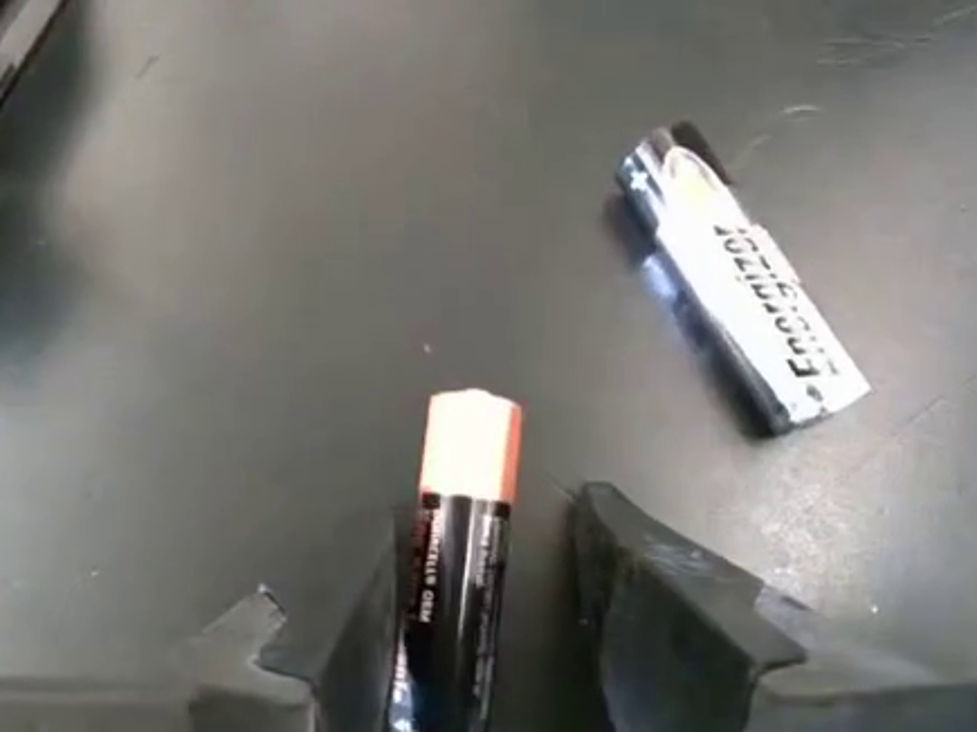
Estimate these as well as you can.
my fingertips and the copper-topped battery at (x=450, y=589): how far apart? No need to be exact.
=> 2 centimeters.
